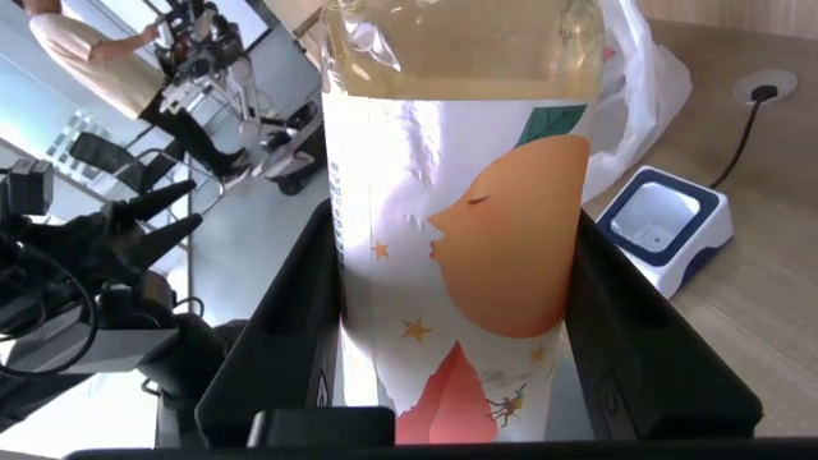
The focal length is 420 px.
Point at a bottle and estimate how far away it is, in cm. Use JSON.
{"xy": [464, 77], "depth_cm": 7.9}
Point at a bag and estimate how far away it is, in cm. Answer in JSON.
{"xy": [646, 77], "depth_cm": 50.8}
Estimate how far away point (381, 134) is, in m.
0.083
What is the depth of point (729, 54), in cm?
56.2
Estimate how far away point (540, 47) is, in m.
0.079
